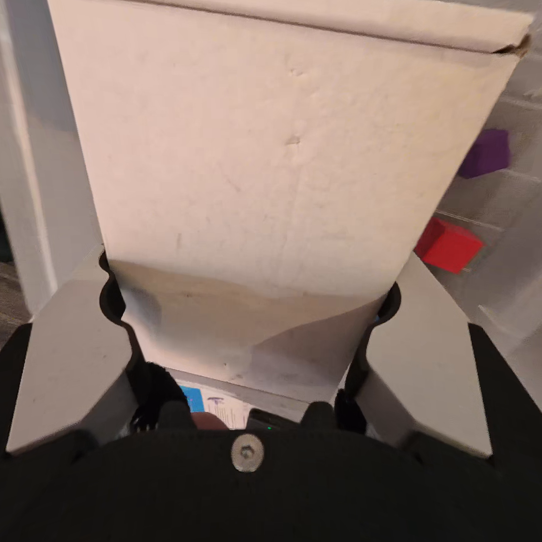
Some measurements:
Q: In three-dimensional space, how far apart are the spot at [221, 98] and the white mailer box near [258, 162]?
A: approximately 1.8 centimetres
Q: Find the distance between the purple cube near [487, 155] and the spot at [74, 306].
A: approximately 21.3 centimetres
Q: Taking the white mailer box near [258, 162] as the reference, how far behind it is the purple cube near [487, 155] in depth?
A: approximately 8.8 centimetres
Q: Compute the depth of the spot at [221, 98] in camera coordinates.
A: approximately 6.6 centimetres
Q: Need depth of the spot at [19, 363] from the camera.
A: approximately 6.5 centimetres
